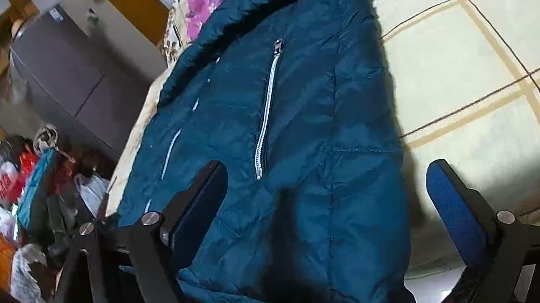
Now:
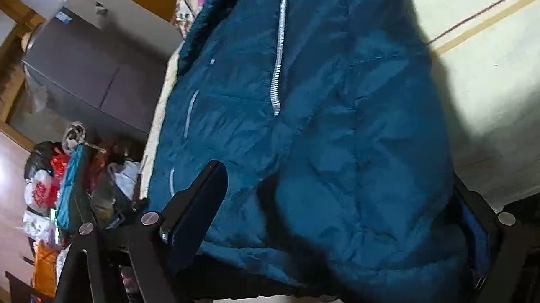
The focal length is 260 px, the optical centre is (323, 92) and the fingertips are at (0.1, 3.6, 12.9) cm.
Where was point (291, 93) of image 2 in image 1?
[275, 165]
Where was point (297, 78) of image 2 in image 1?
[282, 152]
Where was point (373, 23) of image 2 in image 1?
[356, 115]
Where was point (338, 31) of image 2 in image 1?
[323, 115]
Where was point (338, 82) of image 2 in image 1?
[319, 164]
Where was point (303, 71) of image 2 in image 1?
[287, 146]
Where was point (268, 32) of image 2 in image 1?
[256, 94]
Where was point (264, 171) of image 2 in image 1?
[243, 229]
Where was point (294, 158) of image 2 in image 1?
[274, 224]
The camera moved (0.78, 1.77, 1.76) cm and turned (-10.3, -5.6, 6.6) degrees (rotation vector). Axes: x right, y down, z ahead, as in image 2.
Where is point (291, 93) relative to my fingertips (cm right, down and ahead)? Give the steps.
Match in image 1: (275, 165)
Lens distortion: too large to triangulate
Depth by eye ≈ 14.4 cm
Right of the camera = (x − centre x) × depth ÷ focal length = (291 − 323) × 14.4 ÷ 260 = -1.8 cm
Down from the camera = (y − centre y) × depth ÷ focal length = (93 − 92) × 14.4 ÷ 260 = 0.1 cm
Offset = (right, down, depth) − fingertips = (-1.8, 0.1, 14.4) − (0.1, 3.6, 12.9) = (-1.9, -3.5, 1.5) cm
Would closing now pinch that exact spot? no
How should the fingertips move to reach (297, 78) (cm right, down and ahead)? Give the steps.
Match in image 1: (282, 152)
Lens distortion: small
Without the rotation = (282, 152) rotated by (10.3, 5.6, -6.6) degrees = (313, 107)
Disparity in y = 107 − 78 = 29 px
Pixels from centre = 107 − 92 = 15 px
Depth = (focal length × move down − pixels from centre × move ahead) ÷ disparity = (260 × 1.77 − 15 × 1.76) ÷ 29 = (460.2 − 26.4) ÷ 29 = 433.8 ÷ 29 = 15.0 cm
Right of the camera = (x − centre x) × depth ÷ focal length = (297 − 323) × 15.0 ÷ 260 = -1.5 cm
Down from the camera = (y − centre y) × depth ÷ focal length = (78 − 92) × 15.0 ÷ 260 = -0.8 cm
Offset = (right, down, depth) − fingertips = (-1.5, -0.8, 15.0) − (0.1, 3.6, 12.9) = (-1.6, -4.4, 2.1) cm
Would closing now pinch that exact spot? no
